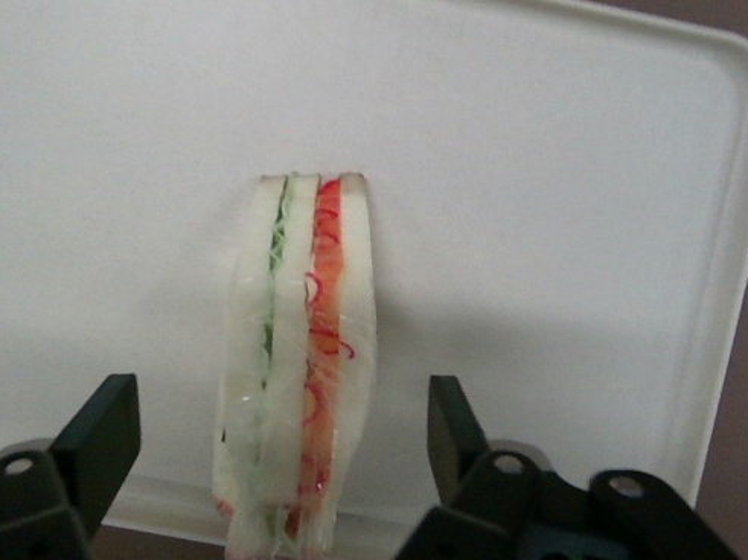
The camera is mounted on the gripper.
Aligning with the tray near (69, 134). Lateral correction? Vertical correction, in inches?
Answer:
Left 4.0 in / up 2.6 in
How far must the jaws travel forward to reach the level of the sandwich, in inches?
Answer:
Approx. 1.3 in
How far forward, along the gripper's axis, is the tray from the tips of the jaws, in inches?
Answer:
Approx. 4.3 in
